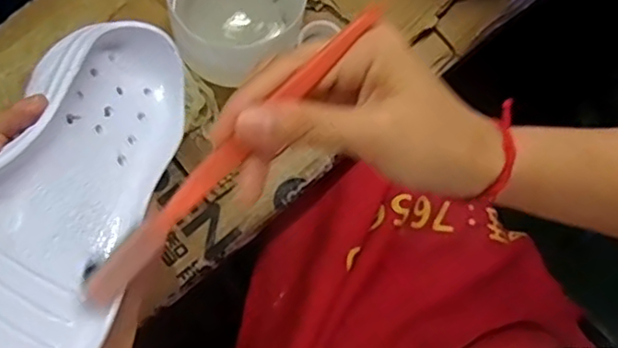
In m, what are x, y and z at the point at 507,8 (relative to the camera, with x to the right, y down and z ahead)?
(0.162, -0.137, 0.524)

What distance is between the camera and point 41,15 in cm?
45.9

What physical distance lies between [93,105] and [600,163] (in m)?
0.243

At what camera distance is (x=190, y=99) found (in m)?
0.441

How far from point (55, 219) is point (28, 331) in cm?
5.0

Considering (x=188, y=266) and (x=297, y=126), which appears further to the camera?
(x=188, y=266)

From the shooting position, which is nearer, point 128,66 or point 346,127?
point 346,127

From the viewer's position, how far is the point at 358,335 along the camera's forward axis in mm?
441

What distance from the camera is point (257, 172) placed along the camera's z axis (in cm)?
26.9

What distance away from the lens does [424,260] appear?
1.599 ft

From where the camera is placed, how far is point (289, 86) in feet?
0.868

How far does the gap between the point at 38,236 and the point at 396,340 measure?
0.276m

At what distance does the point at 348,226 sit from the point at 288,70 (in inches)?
9.58

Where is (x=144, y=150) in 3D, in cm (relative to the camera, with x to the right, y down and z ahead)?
(-8.5, -1.2, 31.0)

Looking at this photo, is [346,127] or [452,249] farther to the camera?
[452,249]

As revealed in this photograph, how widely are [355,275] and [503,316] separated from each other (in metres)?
0.112

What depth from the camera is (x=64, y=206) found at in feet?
0.852

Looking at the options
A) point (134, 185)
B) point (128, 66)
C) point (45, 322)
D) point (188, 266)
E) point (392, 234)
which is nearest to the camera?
point (45, 322)

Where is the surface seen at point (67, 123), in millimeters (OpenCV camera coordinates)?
(-113, -24, 277)

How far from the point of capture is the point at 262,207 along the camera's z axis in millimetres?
460

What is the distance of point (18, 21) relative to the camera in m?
0.456

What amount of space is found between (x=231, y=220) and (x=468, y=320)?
0.610 ft

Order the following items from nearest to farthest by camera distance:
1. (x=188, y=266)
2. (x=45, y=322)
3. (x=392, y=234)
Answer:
(x=45, y=322), (x=188, y=266), (x=392, y=234)
